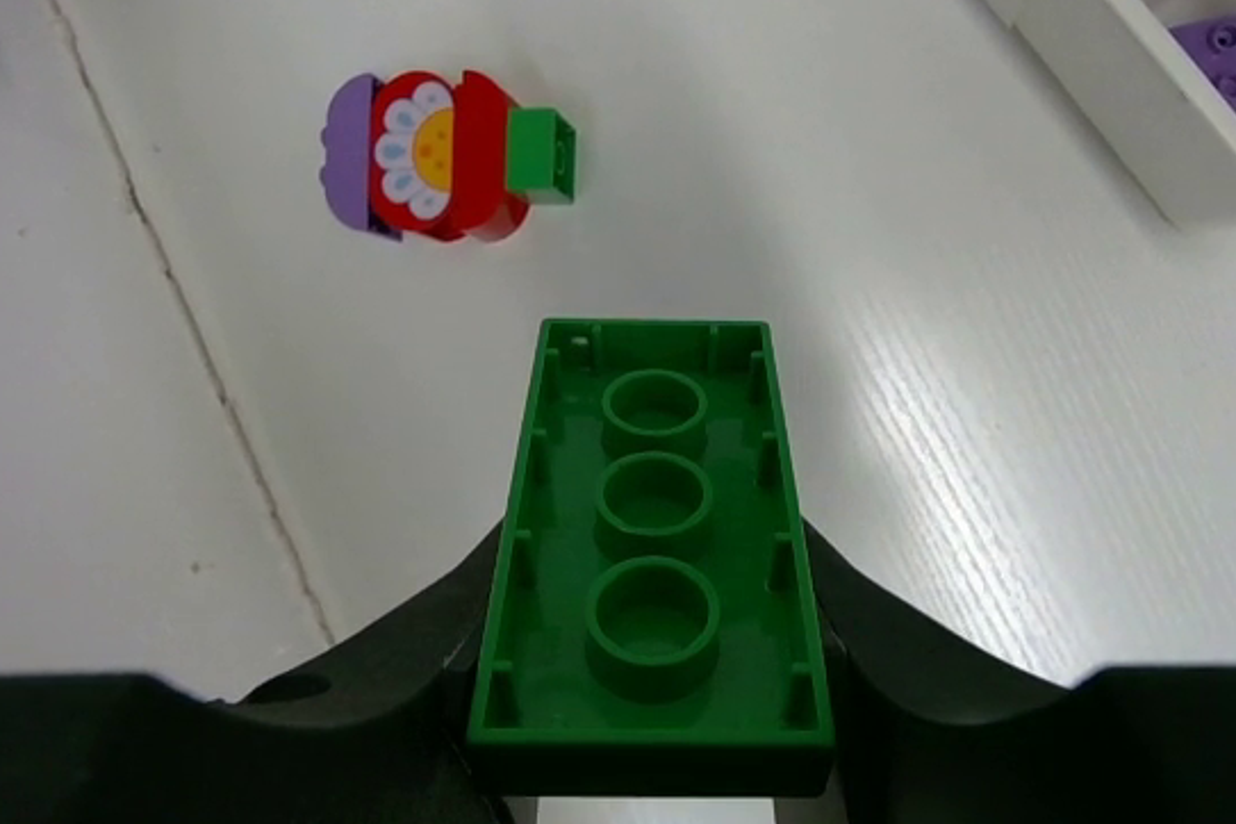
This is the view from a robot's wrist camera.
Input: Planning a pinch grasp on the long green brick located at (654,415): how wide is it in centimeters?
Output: About 3.3 cm.
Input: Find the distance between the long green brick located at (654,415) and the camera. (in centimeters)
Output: About 12.0 cm.
